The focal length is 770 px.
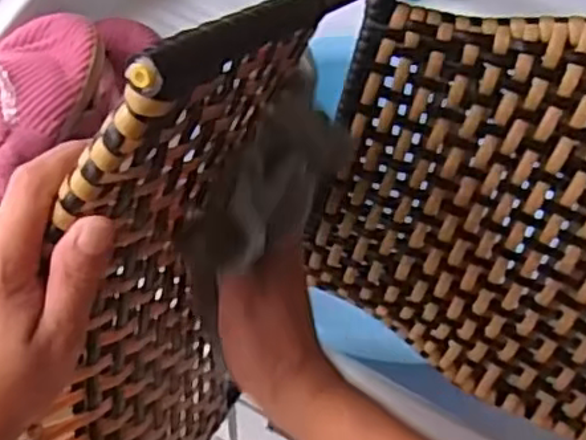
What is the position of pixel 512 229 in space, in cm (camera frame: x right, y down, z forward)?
(15.1, 0.6, 54.8)

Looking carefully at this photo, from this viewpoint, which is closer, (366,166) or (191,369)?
(191,369)

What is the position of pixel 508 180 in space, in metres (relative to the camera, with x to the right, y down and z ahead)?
(0.143, -0.027, 0.525)

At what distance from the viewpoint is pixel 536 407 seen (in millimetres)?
626

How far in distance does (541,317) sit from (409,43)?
227 mm

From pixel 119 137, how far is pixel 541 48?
0.293 m

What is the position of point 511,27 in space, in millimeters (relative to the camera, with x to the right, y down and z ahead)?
(133, -119, 474)

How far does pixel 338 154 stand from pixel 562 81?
0.529 ft

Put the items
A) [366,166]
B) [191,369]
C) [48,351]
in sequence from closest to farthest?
[48,351] < [191,369] < [366,166]

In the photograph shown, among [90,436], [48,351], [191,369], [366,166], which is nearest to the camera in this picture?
[48,351]

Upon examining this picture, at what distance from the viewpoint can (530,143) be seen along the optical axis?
50.3cm

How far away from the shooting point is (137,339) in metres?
0.427

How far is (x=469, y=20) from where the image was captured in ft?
1.579

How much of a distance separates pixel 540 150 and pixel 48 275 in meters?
0.326

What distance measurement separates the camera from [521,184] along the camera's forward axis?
0.523m

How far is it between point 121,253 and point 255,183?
0.071 metres

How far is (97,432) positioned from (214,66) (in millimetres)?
244

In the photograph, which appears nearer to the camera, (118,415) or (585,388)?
(118,415)

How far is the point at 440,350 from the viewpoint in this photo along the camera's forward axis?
0.634 metres

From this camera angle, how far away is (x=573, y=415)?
2.011 ft

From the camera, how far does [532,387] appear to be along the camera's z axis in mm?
625

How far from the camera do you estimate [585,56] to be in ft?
1.538
